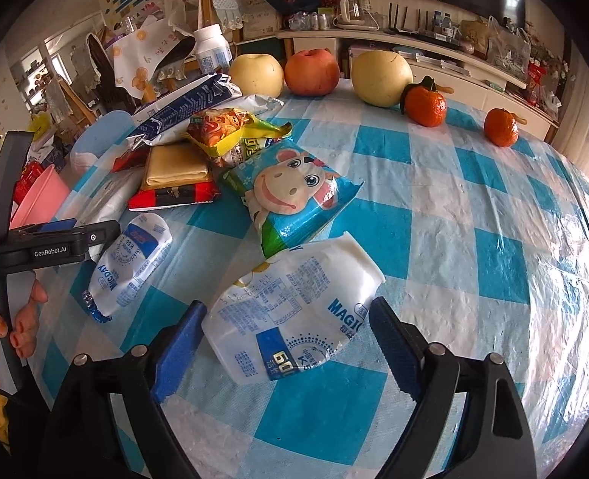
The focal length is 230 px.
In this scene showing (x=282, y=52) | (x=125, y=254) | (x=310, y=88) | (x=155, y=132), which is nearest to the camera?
(x=125, y=254)

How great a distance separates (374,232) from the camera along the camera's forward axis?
149 mm

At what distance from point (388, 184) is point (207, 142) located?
0.14 m

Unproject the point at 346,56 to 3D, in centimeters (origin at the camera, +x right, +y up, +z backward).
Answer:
(29.1, 100.1, -95.2)

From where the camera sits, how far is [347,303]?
9.9cm

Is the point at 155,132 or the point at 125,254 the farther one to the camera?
the point at 155,132

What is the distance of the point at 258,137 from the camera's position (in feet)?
0.59

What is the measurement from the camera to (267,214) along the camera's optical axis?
5.42 inches

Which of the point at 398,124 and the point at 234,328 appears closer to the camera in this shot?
the point at 234,328

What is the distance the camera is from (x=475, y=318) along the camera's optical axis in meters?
0.10

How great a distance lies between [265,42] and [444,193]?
4.809 ft

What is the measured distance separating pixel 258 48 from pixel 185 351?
5.219ft

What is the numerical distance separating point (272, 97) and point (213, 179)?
0.550ft

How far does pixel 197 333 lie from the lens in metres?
0.10

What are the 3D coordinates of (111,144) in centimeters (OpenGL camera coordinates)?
(-57.5, 30.2, -51.5)

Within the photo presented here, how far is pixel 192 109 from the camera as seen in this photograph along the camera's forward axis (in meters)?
0.18

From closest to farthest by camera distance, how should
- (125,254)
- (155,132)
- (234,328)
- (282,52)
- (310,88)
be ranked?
(234,328) → (125,254) → (155,132) → (310,88) → (282,52)

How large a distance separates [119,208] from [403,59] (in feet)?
1.18

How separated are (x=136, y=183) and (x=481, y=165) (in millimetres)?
366

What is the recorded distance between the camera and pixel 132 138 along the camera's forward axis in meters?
0.19

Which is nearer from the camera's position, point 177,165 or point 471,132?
point 177,165

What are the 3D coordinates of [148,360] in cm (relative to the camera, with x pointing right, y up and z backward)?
(-5.1, -4.3, -6.2)

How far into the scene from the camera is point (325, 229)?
154 mm
